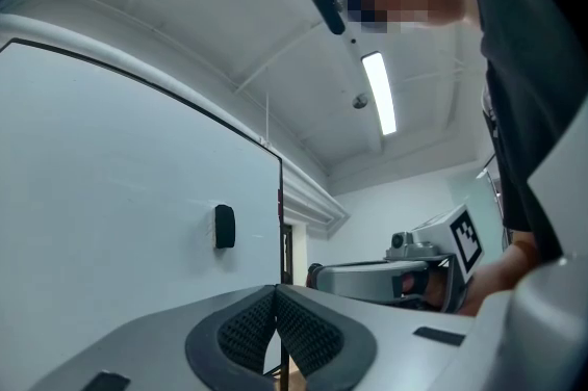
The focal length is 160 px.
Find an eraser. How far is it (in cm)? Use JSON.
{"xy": [224, 225], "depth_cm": 40.9}
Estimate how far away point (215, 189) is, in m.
0.456
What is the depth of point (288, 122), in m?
2.402
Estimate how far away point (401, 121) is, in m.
2.251
